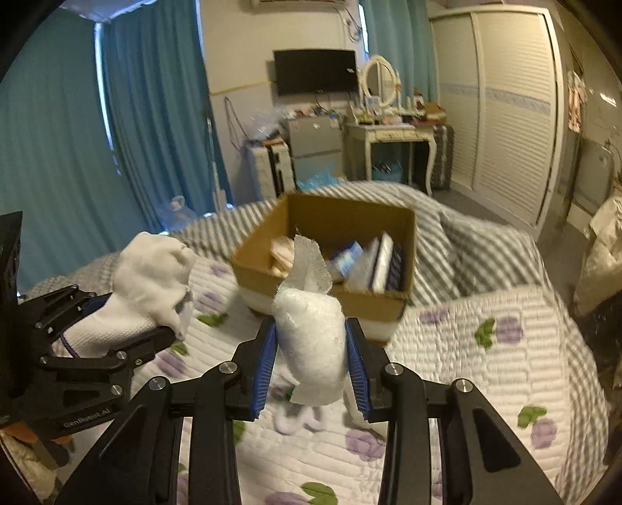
The camera is separated from the grey checked blanket at (486, 249) by thirty-one centimetres.
The camera is separated from the open cardboard box at (385, 303) by twenty-four centimetres.
The camera is separated from the spot at (178, 324) by fifteen centimetres.
The camera is separated from the white gauze roll at (311, 330) by ten centimetres.
